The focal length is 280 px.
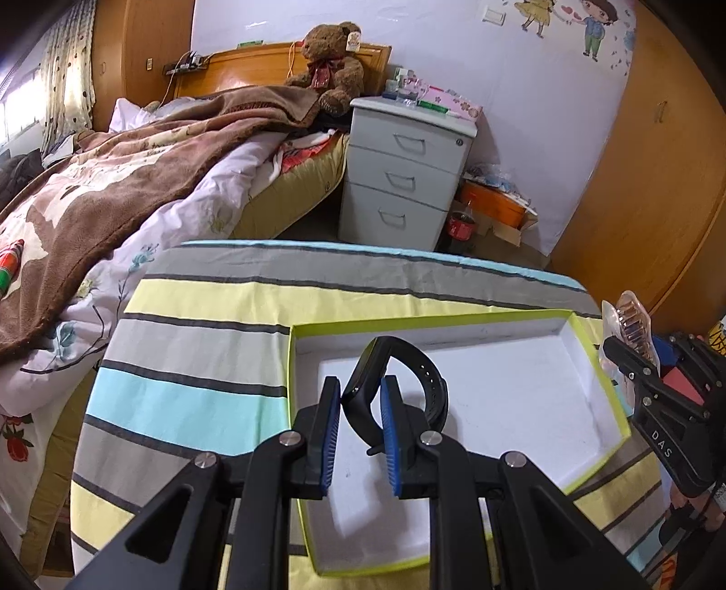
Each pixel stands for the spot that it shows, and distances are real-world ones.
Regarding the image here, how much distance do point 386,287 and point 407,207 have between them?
29.92 inches

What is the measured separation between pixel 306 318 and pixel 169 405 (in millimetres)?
126

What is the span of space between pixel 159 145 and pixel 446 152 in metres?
0.973

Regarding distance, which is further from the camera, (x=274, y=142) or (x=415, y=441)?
(x=274, y=142)

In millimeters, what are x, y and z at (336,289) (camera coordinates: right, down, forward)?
(-20, -20, 246)

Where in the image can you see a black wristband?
(399,386)

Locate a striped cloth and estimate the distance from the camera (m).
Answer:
[191,345], 0.187 m

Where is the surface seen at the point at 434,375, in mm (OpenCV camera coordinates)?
(41, 34, 147)

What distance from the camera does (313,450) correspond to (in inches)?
2.79

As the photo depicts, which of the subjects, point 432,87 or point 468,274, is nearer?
point 468,274

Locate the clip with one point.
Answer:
[629, 325]

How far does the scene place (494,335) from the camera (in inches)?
8.93

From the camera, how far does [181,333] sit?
0.192 metres

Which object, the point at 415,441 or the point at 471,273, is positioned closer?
the point at 415,441

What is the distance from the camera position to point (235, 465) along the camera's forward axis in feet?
0.215

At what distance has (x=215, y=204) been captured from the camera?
0.437 m

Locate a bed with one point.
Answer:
(114, 173)

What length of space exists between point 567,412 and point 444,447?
8.34 inches

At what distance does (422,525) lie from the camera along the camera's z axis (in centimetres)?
12.9

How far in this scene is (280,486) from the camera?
0.180 feet

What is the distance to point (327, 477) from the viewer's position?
0.066m
